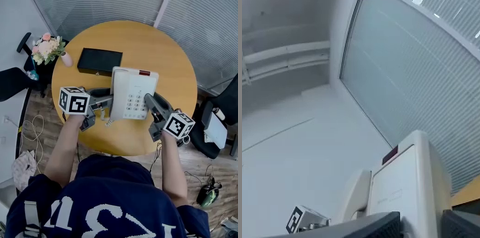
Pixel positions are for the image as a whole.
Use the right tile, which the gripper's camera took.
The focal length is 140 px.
Which is the far one, the point at [467, 119] or the point at [292, 181]?
Answer: point at [292, 181]
what depth is the point at [419, 120] at
Report lengths in metres.
Answer: 0.950
Is the point at [412, 127] nearer the camera than the point at [339, 126] is? Reply YES or NO.
Answer: YES
Depth estimate for the point at [348, 104], please. Report lengths in metres.
Answer: 1.826
Tell me the distance from the viewpoint to the point at [462, 147]. Report lengths in metres.
Answer: 0.686
Measure the point at [292, 181] to the point at [462, 147], straight line. Report lengths in metres.
Answer: 1.487
Next, the distance between the point at [467, 119] and the point at [339, 126]. Report lengths in metres.
Answer: 1.377
